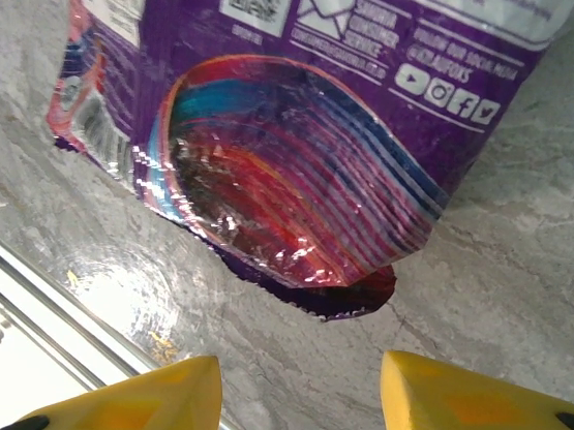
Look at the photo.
- How far off is the packet @ x=296, y=167 from whoever took this picture?
- 0.075 m
- Please tell me the depth of pixel x=564, y=352 as seen from the camera.
- 0.097 m
- What distance separates pixel x=344, y=328 from the camera?
- 0.127 m
